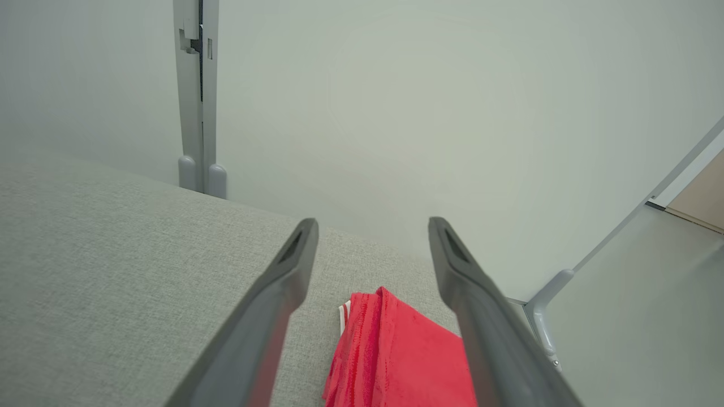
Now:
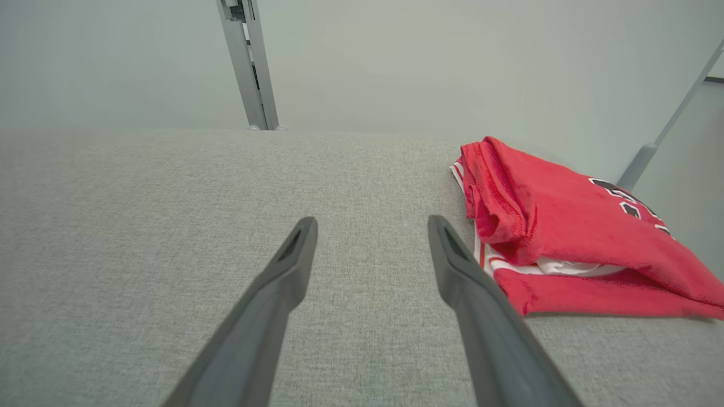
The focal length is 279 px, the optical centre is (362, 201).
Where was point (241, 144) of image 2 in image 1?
[124, 215]
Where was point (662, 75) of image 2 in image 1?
[587, 215]
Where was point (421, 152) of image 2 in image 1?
[323, 271]
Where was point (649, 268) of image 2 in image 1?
out of view
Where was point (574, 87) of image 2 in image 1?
[508, 207]
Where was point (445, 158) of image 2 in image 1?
[344, 285]
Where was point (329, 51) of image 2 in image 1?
[283, 111]
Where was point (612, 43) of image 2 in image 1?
[548, 179]
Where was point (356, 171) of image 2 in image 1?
[234, 291]
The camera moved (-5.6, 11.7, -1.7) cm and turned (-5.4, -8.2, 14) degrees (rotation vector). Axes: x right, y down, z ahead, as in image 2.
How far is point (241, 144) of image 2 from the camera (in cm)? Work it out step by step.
Match in image 1: (124, 215)
Lens distortion: small
With the camera's turn undone = (124, 215) rotated by (5.4, 8.2, -14) degrees = (193, 235)
Shift in y = 235 - 144 = 91 px
Pixels from centre = 235 - 201 = 34 px
Depth = (focal length * move down - pixels from centre * move ahead) / shift = (279 * 11.7 - 34 * (-1.7)) / 91 = (3264.3 - (-57.8)) / 91 = 3322.1 / 91 = 36.5 cm
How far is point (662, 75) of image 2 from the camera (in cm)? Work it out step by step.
Match in image 1: (587, 215)
Lens distortion: too large to triangulate
Estimated depth: about 58.6 cm
